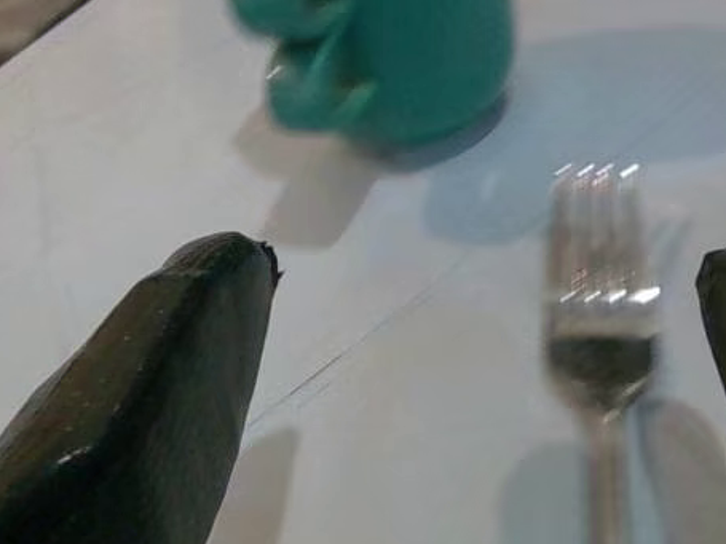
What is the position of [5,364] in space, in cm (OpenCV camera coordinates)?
(-9.1, 2.3, 17.6)

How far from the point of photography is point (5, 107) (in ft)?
1.040

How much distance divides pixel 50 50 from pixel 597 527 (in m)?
0.374

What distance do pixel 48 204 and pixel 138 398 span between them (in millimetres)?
193

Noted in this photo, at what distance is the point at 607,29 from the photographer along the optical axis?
22.3cm

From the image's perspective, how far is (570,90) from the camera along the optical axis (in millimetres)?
200

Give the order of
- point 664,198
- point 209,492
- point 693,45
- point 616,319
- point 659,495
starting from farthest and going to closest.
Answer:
point 693,45, point 664,198, point 616,319, point 659,495, point 209,492

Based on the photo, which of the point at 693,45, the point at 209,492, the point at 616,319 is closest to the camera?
the point at 209,492

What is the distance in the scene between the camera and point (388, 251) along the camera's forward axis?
168mm

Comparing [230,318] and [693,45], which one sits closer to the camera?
[230,318]

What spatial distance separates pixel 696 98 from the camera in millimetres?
180

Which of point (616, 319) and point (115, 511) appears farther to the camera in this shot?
point (616, 319)

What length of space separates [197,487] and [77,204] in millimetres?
175

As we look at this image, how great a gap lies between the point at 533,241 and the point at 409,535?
75 millimetres

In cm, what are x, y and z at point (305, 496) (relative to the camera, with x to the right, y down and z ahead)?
(-1.0, 4.2, 12.6)

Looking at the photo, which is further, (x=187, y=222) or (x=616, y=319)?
(x=187, y=222)

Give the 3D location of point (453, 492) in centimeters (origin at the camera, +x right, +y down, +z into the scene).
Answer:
(1.6, 3.9, 11.8)

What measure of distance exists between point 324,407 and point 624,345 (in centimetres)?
6.2

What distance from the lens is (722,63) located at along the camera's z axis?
189mm

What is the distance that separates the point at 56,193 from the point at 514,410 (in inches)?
7.27

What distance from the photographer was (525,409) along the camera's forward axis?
125 millimetres

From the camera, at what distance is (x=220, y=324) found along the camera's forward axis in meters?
0.081

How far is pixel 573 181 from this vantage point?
168 millimetres
